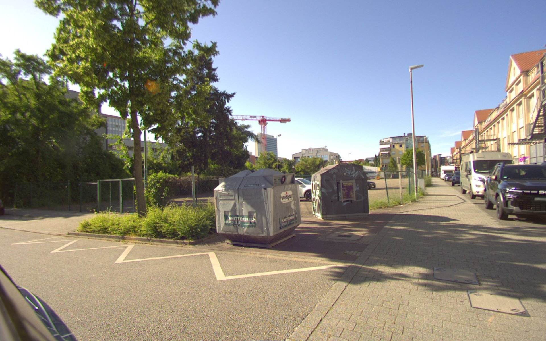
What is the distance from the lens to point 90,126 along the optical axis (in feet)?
92.3

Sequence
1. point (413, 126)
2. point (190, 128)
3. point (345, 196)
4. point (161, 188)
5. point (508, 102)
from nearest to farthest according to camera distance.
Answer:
point (345, 196) → point (190, 128) → point (161, 188) → point (413, 126) → point (508, 102)

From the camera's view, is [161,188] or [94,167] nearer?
[161,188]

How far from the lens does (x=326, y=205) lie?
9178 mm

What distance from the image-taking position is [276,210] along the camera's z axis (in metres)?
5.83

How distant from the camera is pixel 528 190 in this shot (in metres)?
7.62

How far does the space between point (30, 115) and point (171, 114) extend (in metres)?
20.7

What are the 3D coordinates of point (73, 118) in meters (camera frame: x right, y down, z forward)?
(-16.09, -4.11, 23.35)

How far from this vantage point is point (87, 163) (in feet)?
86.6

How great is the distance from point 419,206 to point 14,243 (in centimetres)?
1432

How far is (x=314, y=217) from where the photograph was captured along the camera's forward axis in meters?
10.1

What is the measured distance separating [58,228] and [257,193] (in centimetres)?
976

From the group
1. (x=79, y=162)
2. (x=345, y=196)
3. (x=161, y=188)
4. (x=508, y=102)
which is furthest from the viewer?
(x=508, y=102)

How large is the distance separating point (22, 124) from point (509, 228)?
92.5 feet

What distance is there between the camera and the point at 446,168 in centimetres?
5915

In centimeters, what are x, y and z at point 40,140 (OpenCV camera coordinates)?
(-1826, -226, 2270)

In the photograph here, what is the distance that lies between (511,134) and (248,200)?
7935 cm

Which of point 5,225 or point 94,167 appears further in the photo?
point 94,167

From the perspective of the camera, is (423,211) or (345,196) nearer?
(345,196)

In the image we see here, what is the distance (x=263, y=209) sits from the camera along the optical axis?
568 cm

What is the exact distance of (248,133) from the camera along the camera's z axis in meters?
60.5

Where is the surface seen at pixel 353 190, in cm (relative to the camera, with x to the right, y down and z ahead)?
(277, 66, 931)

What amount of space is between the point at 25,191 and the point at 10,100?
6614 millimetres
